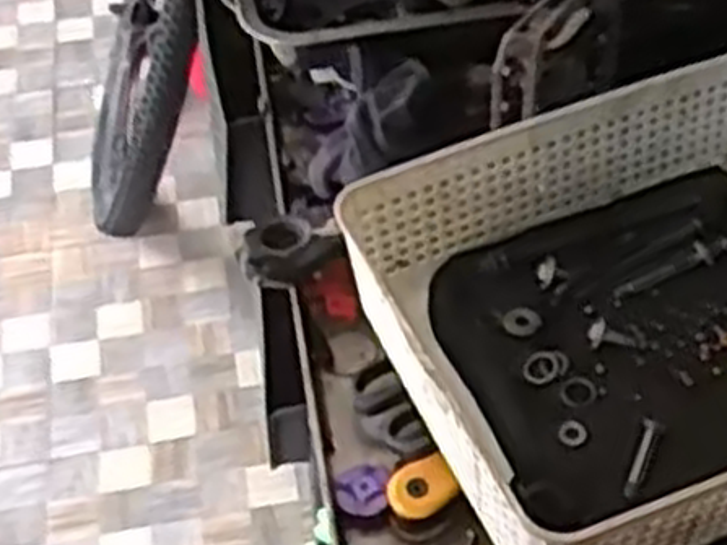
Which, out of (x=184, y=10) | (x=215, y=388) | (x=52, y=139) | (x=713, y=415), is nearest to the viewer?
(x=713, y=415)

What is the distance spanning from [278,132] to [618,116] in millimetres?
270

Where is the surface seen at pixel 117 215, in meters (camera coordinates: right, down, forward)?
(-0.354, -0.082, 1.806)

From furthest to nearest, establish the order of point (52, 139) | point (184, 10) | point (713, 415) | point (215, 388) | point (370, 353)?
point (52, 139)
point (215, 388)
point (184, 10)
point (370, 353)
point (713, 415)

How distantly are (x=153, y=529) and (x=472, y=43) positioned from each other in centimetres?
102.3

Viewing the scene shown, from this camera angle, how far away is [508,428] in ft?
2.095

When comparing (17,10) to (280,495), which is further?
(17,10)

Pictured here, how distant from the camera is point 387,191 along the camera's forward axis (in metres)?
0.666

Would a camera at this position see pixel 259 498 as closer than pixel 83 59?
Yes

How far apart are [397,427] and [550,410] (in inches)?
3.48

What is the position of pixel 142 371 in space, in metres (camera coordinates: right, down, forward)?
(-0.319, 0.144, 1.798)

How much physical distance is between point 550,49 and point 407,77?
0.326ft

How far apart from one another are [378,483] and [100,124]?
152.7 centimetres

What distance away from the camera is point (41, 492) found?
1671 millimetres

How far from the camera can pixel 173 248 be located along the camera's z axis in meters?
1.925

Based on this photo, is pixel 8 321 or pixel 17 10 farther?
pixel 17 10

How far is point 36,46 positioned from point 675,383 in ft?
6.060

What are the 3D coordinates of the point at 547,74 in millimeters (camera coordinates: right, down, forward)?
(107, -115, 699)

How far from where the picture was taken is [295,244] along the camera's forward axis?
734 millimetres

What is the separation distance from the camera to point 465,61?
803mm

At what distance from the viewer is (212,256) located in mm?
1918

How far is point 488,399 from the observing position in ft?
2.126

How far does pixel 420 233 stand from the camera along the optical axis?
0.697m
